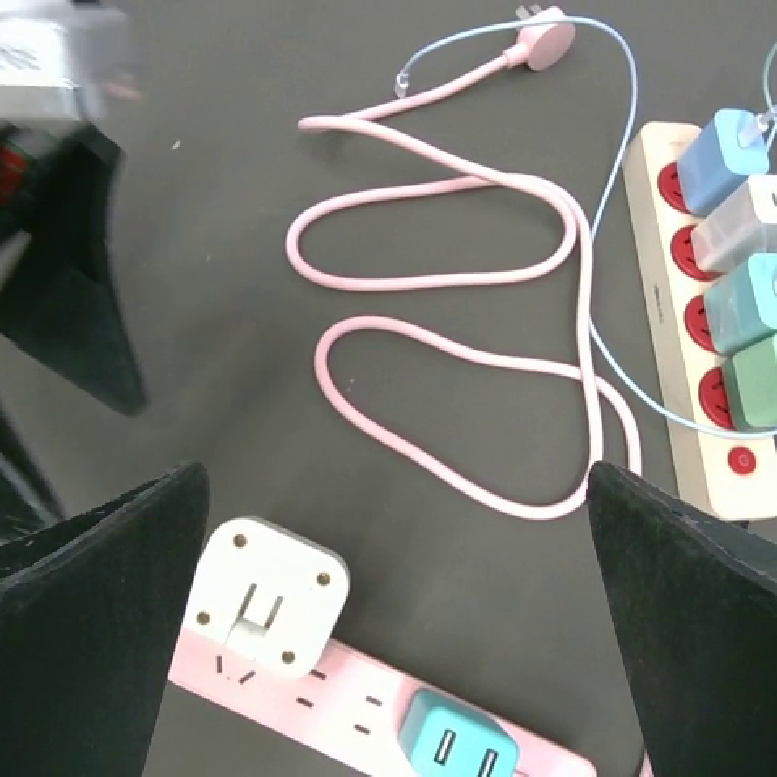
Rotate the picture so its right edge becomes the top. Is the teal plug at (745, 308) now above or below the pink power strip?
A. below B. above
B.
If you widened the canvas to add room next to the teal plug on the side away from the pink power strip, which edge would you extend, right or left?
A. right B. left
A.
